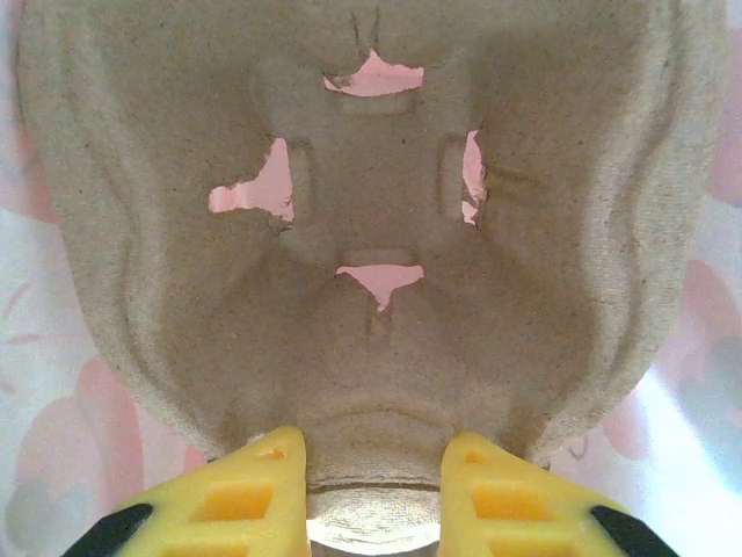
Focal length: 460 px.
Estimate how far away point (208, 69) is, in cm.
8.6
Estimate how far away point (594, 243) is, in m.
0.077
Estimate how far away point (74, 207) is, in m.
0.074
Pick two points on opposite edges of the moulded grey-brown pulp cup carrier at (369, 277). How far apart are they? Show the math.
Real span ≈ 10.3 cm
Edges: (73, 277), (682, 277)
Span in the image = 682 - 73 = 609 px
